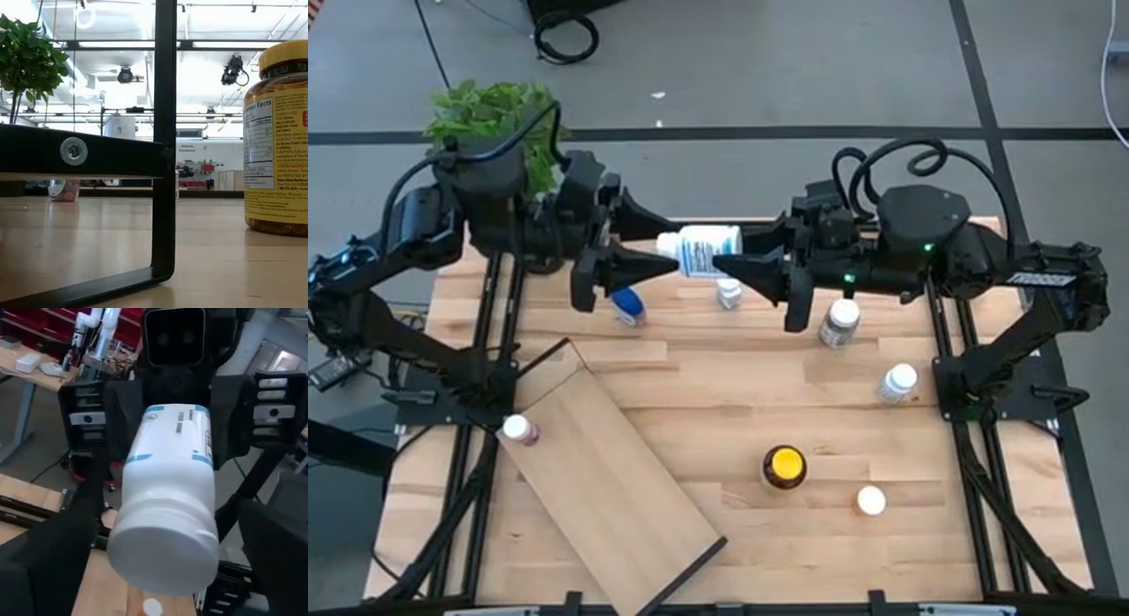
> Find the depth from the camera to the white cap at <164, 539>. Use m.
roughly 0.090m
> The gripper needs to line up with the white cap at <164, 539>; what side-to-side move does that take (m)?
left: 0.004m
